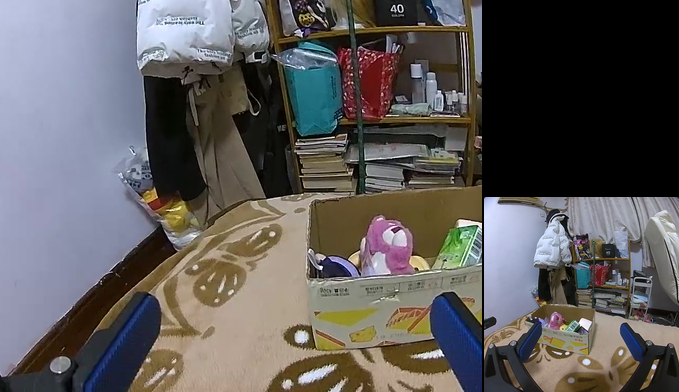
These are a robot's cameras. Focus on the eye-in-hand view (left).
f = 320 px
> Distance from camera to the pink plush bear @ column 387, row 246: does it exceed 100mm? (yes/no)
Yes
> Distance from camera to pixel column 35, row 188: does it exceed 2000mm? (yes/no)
No
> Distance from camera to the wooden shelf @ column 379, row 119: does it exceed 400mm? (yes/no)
Yes
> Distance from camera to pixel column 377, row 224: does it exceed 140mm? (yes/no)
Yes
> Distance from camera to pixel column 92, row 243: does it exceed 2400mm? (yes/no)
No
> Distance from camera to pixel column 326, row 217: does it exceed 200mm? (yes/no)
Yes
